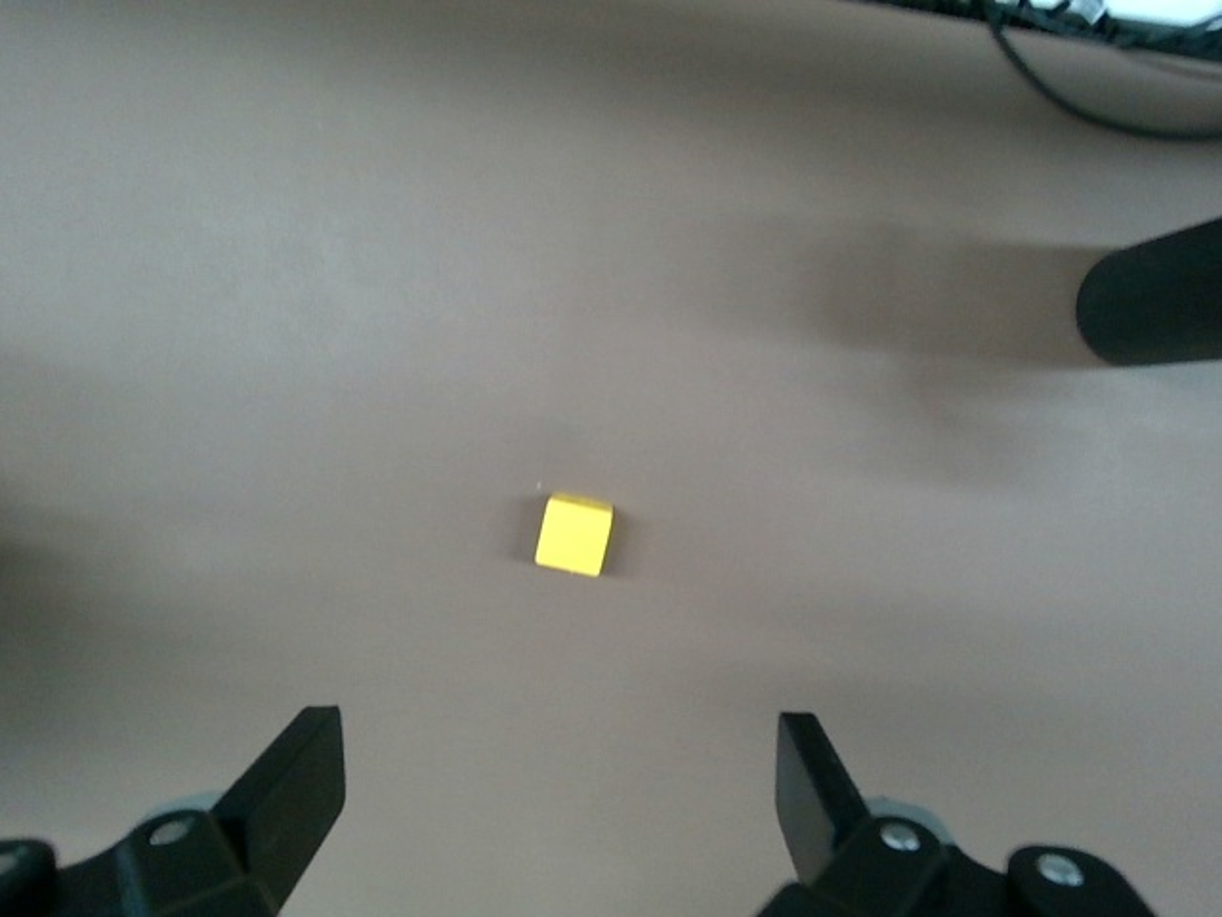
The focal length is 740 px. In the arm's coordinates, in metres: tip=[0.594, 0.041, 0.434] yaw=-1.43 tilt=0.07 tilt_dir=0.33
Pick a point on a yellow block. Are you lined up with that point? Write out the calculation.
Yellow block: at (573, 537)
Where the gripper would land: (603, 519)
Error right in the image ≈ -0.022 m
Error up in the image ≈ -0.013 m
Image right, in the arm's axes = (cos(yaw), sin(yaw)) = (cos(-1.43), sin(-1.43)) = (0.140, -0.990)
Image up, in the arm's axes = (-sin(yaw), cos(yaw)) = (0.990, 0.140)
Move = error right · image right + error up · image up = -0.022 · (0.140, -0.990) + (-0.013) · (0.990, 0.140) = (-0.016, 0.020) m
Goal = tip + move = (0.594, 0.041) + (-0.016, 0.020) = (0.578, 0.061) m
Distance to move = √((-0.016)² + 0.020²) = 0.026 m
Lined up (within 0.02 m)? 0.026 ≥ 0.02, so no
